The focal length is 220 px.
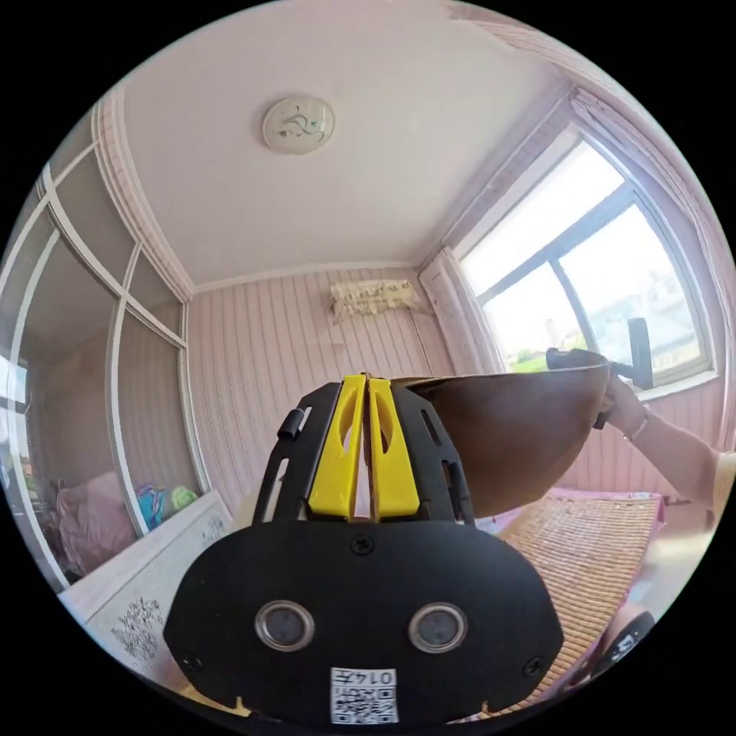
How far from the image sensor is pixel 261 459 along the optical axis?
1865mm
